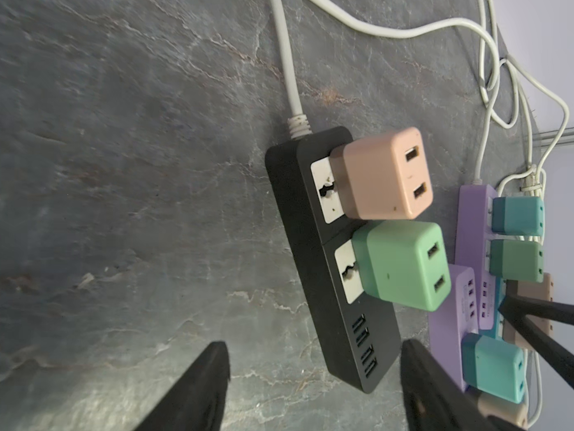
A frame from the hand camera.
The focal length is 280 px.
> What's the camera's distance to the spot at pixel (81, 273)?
~12.2 centimetres
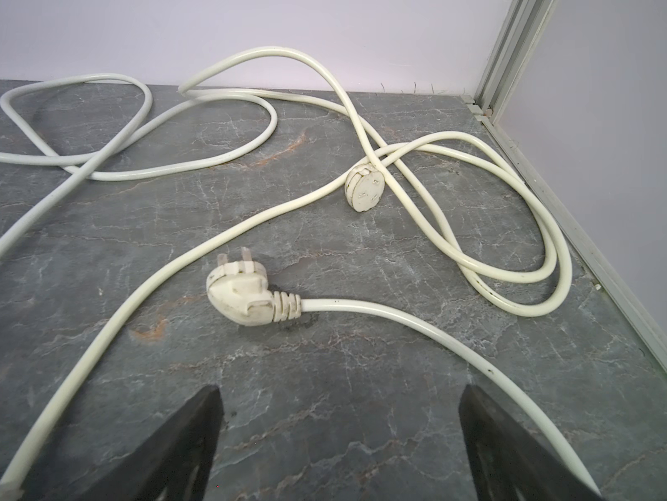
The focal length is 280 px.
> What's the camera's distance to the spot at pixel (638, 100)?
~23.6 centimetres
